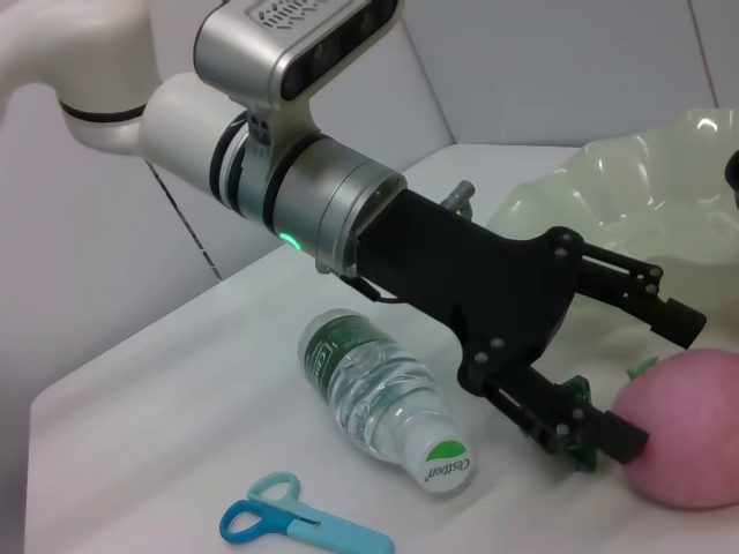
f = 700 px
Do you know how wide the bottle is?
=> Roughly 5.7 cm.
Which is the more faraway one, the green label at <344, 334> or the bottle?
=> The green label.
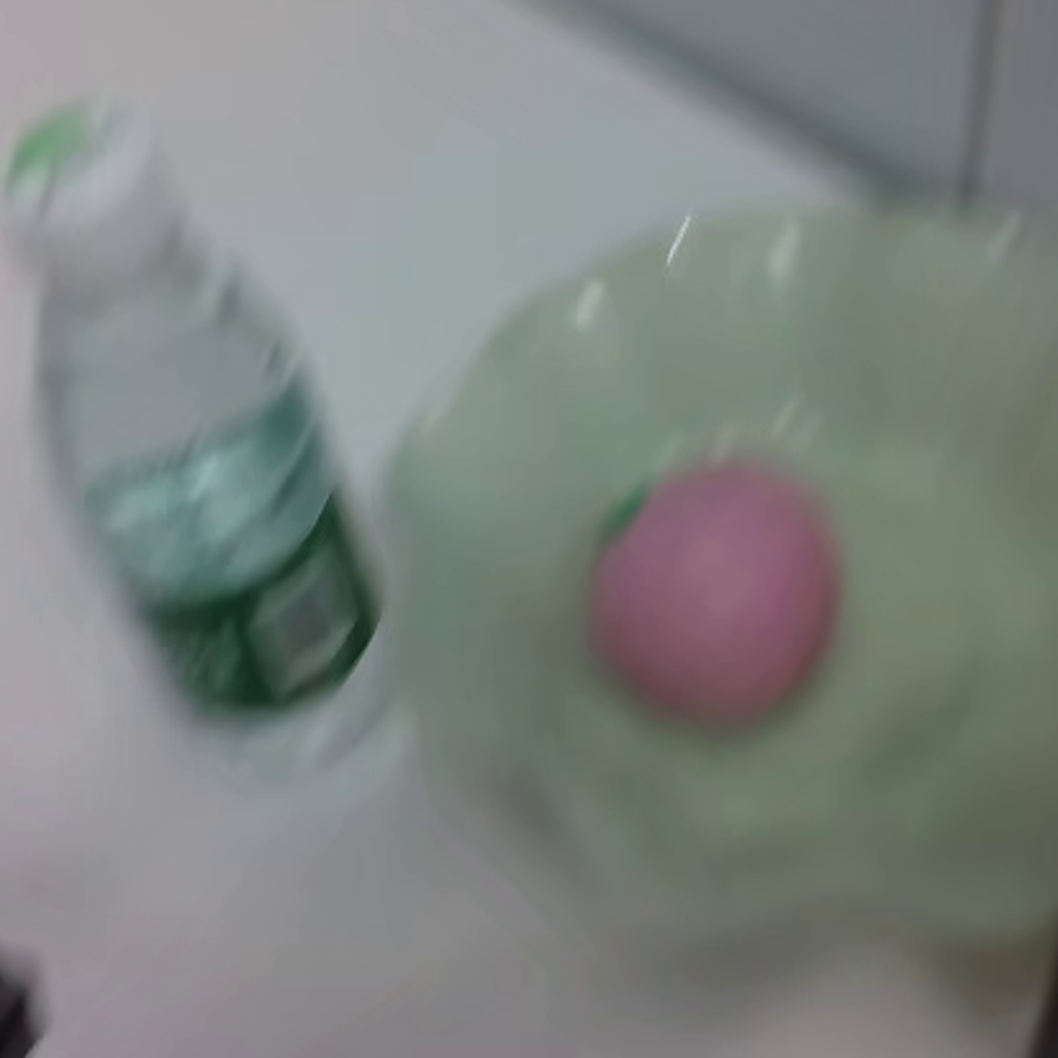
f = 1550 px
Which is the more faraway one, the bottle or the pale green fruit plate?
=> The pale green fruit plate.
